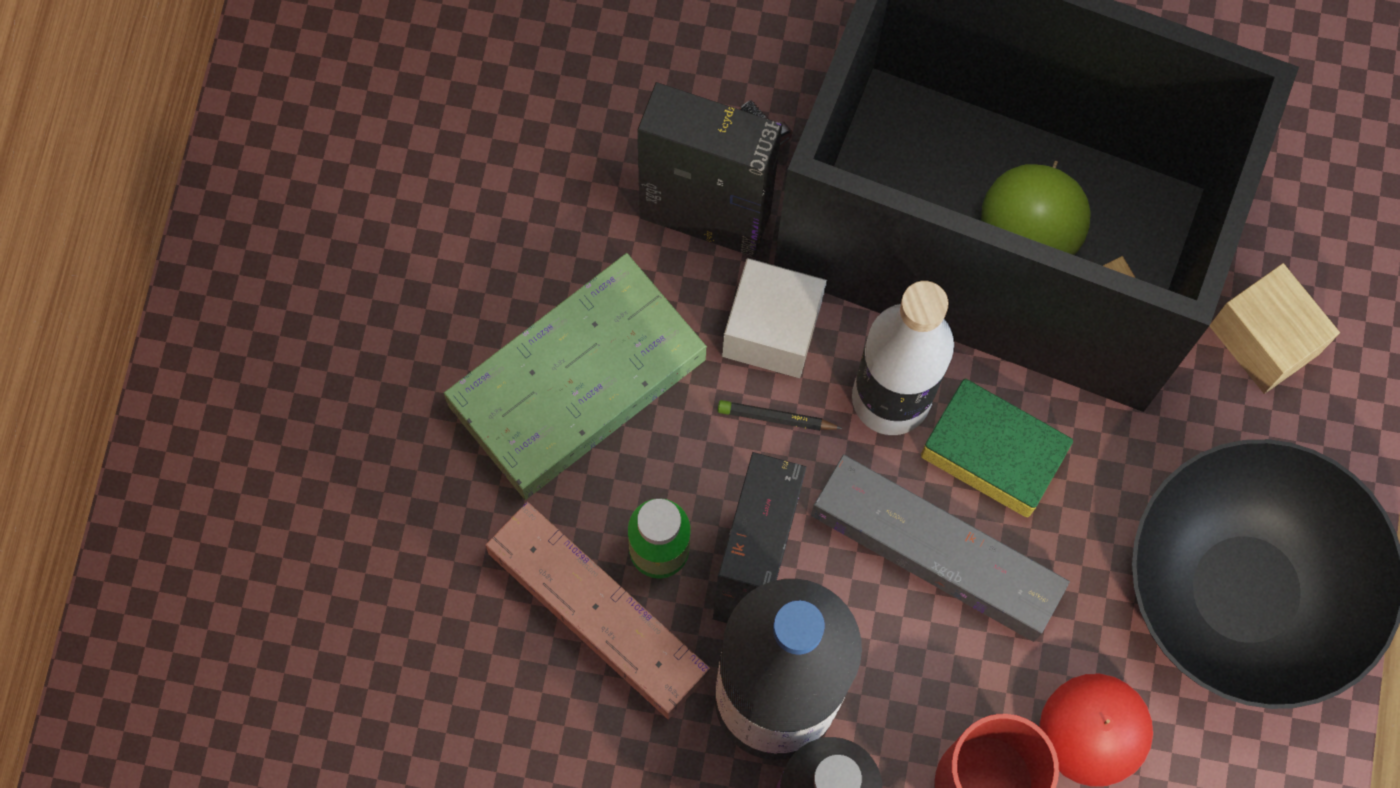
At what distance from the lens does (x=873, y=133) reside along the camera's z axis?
1806mm

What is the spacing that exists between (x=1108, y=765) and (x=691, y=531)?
0.35 metres

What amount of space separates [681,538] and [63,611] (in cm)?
46.0

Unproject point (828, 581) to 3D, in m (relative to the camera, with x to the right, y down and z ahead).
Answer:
(0.095, 0.139, 1.713)

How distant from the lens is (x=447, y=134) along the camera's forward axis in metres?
1.80

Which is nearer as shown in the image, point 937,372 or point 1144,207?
point 937,372

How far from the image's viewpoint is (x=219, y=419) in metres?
1.74

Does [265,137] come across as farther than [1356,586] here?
Yes

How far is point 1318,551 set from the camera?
1.71 metres

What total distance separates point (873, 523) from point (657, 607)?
171 mm

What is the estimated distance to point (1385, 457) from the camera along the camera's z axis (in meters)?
1.75

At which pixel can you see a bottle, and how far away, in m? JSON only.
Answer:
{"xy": [904, 361], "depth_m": 1.590}

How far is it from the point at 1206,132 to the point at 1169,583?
333 millimetres

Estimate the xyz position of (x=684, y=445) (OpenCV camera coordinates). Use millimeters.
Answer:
(-12, 39, 1739)

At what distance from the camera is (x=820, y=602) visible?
1443mm

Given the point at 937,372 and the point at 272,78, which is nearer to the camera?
the point at 937,372

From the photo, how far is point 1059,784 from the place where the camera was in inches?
65.97

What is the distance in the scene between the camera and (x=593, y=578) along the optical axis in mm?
1675
